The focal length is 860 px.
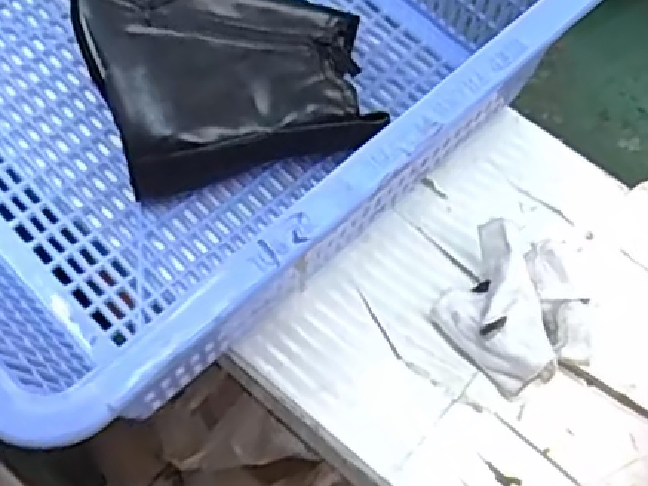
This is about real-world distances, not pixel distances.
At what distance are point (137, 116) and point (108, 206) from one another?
57mm

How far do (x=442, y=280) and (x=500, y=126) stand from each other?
0.115 m

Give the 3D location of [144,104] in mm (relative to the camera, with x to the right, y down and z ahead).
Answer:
(-103, -80, 502)

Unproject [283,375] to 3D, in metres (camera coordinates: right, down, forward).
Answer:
(-0.021, 0.072, 0.473)

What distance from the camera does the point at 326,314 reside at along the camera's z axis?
486 mm

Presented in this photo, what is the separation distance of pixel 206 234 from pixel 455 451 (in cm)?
18.7

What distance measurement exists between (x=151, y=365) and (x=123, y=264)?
188mm

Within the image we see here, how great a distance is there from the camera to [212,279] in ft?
1.103

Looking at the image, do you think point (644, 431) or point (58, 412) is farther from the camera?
point (644, 431)

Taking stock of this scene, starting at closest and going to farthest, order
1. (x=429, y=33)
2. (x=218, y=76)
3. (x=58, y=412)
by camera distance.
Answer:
(x=58, y=412) → (x=218, y=76) → (x=429, y=33)

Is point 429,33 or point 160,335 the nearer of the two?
point 160,335

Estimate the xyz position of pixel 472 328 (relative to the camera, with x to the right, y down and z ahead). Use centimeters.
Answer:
(7.7, 4.4, 44.4)

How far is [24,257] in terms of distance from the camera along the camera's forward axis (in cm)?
49.9

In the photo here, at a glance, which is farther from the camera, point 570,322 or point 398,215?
point 398,215

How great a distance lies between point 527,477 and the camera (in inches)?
17.46

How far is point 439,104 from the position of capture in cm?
36.4

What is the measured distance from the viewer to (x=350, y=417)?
463mm

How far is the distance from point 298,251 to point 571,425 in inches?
8.13

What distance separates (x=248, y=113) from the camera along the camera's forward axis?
1.620 feet

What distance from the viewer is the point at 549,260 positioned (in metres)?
0.471

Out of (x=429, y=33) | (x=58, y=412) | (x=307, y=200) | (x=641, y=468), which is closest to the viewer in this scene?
(x=58, y=412)

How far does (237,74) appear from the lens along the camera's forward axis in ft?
1.638
